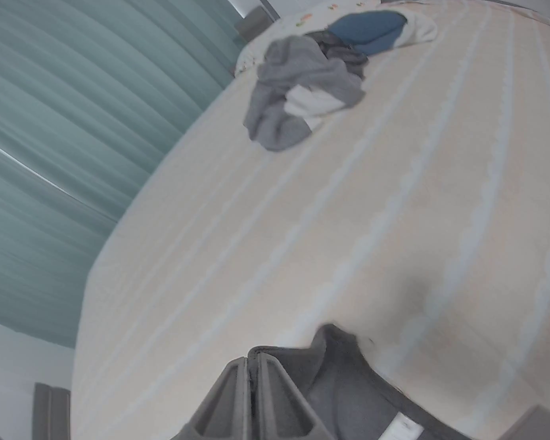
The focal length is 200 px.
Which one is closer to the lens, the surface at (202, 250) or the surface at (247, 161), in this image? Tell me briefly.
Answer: The surface at (202, 250) is in front.
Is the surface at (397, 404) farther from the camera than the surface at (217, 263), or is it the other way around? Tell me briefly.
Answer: It would be the surface at (217, 263).
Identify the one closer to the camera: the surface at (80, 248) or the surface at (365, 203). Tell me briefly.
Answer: Looks like the surface at (365, 203).
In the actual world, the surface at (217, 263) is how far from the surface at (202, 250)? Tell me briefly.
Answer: roughly 0.056 m
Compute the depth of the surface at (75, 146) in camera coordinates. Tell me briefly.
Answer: The depth is 0.899 m.
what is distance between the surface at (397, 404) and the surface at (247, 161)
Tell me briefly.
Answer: Looks like 0.405 m.
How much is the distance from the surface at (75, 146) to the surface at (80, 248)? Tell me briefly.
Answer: About 0.736 m.
